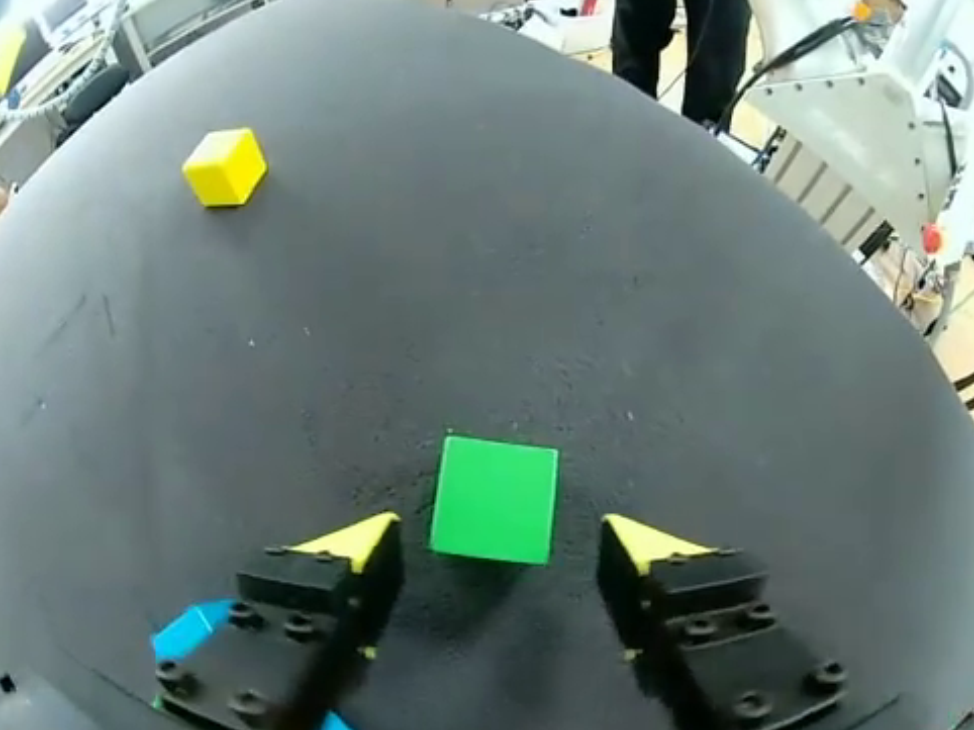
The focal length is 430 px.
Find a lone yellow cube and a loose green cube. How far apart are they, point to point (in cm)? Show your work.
Lone yellow cube: pixel (227, 168), depth ≈ 16.0 cm
Loose green cube: pixel (496, 500), depth ≈ 10.3 cm
Gap across the image ≈ 18.3 cm
Depth gap = 16.0 - 10.3 = 5.7 cm
Total distance = sqrt(gap across the image^2 + depth gap^2) = sqrt(18.3^2 + 5.7^2) = 19.2 cm
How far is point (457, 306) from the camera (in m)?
0.160
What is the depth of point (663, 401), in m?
0.147
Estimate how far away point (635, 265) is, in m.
0.171
